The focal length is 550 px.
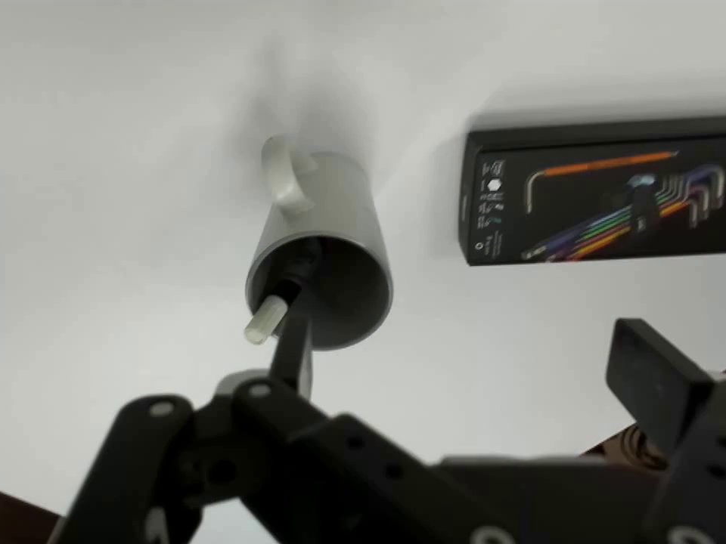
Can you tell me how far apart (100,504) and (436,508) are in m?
0.050

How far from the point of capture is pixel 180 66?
1.186ft

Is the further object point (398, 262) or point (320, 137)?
point (398, 262)

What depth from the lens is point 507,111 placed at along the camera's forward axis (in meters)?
0.384

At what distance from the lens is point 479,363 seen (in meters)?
0.520

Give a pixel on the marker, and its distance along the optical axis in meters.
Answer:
[266,319], 0.309 meters

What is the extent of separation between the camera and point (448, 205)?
42.5 centimetres

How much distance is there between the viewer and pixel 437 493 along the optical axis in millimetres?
79

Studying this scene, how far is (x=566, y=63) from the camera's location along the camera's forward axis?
1.206 feet

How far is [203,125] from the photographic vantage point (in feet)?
1.260

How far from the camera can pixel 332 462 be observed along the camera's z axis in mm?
87

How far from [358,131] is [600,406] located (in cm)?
37.7

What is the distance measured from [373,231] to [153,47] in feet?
0.615

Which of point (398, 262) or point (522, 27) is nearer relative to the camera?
point (522, 27)

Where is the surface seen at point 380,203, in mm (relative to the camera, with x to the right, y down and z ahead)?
(13, -52, 422)

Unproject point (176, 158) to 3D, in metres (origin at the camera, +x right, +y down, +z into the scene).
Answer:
(-0.134, -0.082, 0.397)

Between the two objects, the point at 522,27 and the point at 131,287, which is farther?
the point at 131,287

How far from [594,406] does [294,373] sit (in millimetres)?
512
